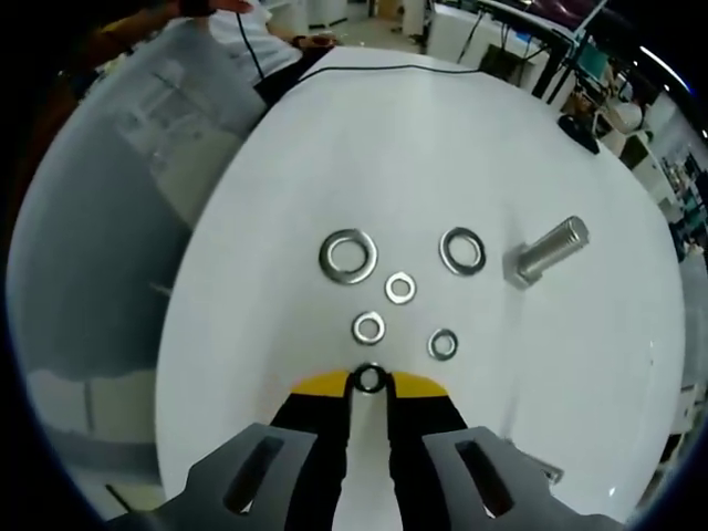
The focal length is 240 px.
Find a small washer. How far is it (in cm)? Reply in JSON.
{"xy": [399, 277], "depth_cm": 14.1}
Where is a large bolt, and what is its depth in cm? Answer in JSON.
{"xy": [527, 262], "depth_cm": 12.5}
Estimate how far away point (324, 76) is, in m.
0.23
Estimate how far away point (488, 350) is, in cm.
12.7
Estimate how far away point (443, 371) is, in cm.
12.3
